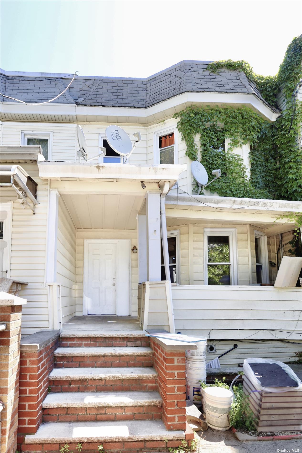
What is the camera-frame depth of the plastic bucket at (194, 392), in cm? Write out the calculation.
Opposite edges: (193, 381), (194, 403)
Physical span across the line of sight ≈ 30.9 cm
Span in the image = sqrt((194 - 193)^2 + (403 - 381)^2) = 22 px
Focal length ≈ 330 px
Distance from the camera = focal length * physical span / span in the image = 330 * 30.9 / 22 = 463.5 cm
